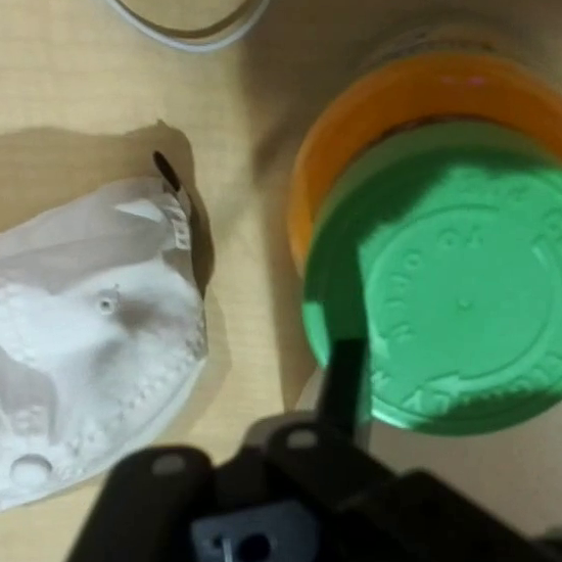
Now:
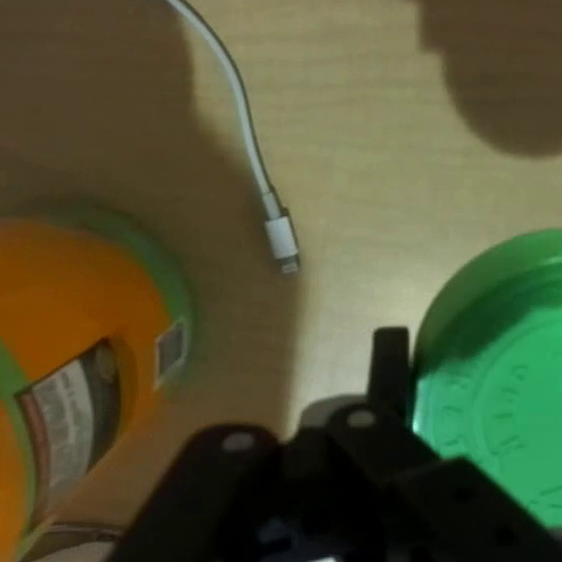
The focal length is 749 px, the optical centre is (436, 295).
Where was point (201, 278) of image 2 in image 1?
[546, 69]
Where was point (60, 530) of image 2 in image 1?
hidden
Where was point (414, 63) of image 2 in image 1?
out of view
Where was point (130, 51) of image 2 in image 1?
out of view
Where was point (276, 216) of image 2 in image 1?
out of view
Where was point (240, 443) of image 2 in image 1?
on the gripper
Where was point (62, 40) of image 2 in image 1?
out of view
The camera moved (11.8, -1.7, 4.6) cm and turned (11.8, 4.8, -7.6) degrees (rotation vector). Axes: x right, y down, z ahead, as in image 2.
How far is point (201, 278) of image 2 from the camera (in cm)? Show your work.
Same point in image 1: (546, 69)
Lens distortion: small
Without the rotation = (546, 69) rotated by (-11.8, -4.8, 7.6) degrees = (497, 242)
Disparity in x = 497 - 201 = 296 px
Pixels from centre = 497 - 436 = 61 px
Depth = (focal length * move right - pixels from centre * move ahead) / disparity = (749 * 11.8 - 61 * 4.6) / 296 = (8838.2 - 280.6) / 296 = 8557.6 / 296 = 28.9 cm
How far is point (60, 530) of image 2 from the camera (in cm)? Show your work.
Same point in image 1: hidden, so can't triangulate
Depth ~ 31.3 cm
